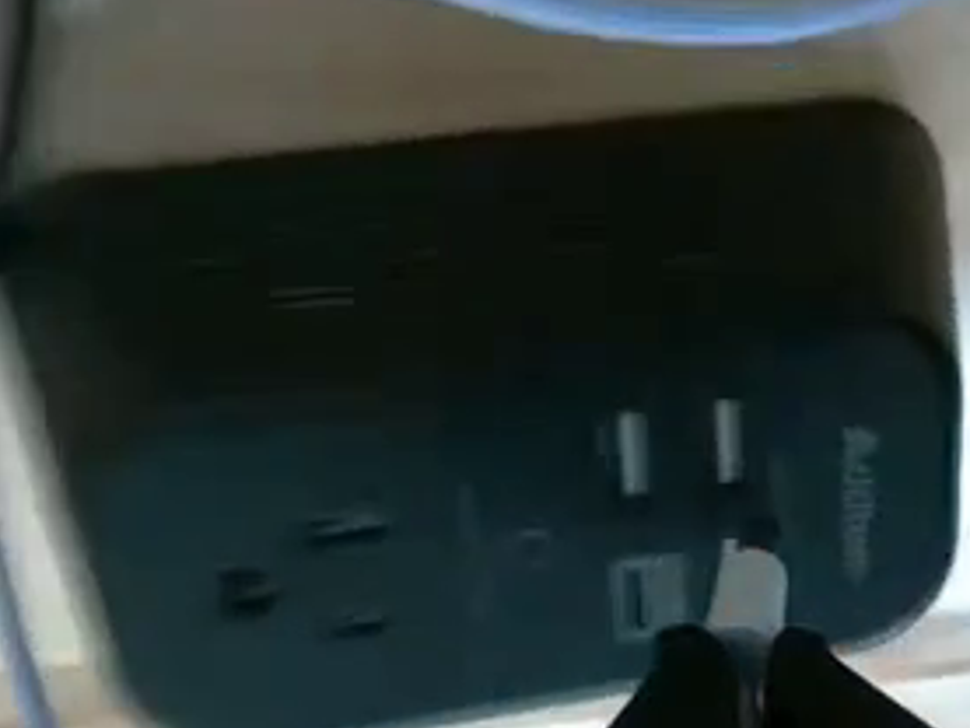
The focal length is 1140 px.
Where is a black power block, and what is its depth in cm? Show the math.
Location: (456, 372)
Opposite edges: (62, 473), (958, 381)
Apparent size = sqrt((958 - 62)^2 + (473 - 381)^2) = 901 px
Physical size ≈ 11.5 cm
Depth = focal length * physical size / apparent size = 1140 * 11.5 / 901 = 14.6 cm
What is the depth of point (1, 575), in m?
0.205
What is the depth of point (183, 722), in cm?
14.9
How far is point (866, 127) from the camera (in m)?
0.164
